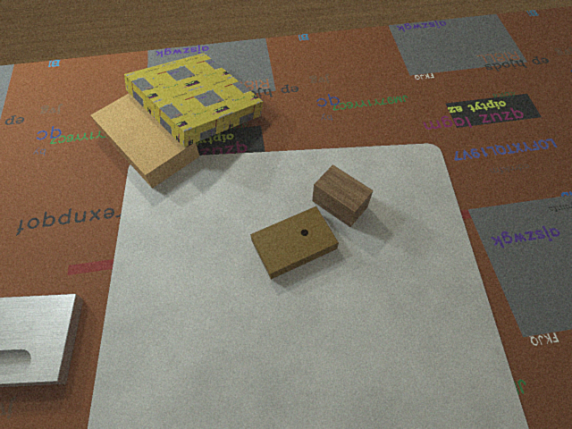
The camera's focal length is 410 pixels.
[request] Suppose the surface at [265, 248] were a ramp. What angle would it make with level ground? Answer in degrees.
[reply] 0
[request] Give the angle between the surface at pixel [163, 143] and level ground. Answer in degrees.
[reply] 0
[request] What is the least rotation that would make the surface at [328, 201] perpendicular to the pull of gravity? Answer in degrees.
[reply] 90
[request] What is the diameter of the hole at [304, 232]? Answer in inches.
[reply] 0.3
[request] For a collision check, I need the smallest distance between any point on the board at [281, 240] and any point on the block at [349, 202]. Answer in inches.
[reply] 0.4
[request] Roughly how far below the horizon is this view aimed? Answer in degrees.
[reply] 61
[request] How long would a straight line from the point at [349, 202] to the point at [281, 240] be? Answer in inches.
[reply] 3.0
